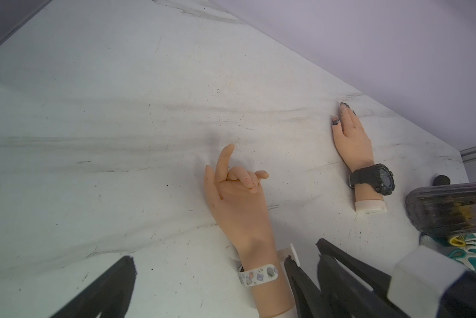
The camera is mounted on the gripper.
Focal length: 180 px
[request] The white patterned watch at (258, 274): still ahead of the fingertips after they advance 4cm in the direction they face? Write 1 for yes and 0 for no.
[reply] 1
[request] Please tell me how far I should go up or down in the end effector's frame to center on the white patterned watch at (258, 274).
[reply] Down by 12.1cm.
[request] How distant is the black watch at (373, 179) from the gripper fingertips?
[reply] 35.9cm.
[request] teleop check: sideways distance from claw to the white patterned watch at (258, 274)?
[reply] Right by 3.6cm.
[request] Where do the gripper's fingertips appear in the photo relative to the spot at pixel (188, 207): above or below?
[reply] Below.
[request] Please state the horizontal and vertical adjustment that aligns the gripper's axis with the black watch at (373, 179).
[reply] Right by 26.6cm and down by 8.9cm.
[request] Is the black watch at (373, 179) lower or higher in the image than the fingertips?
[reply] Higher.
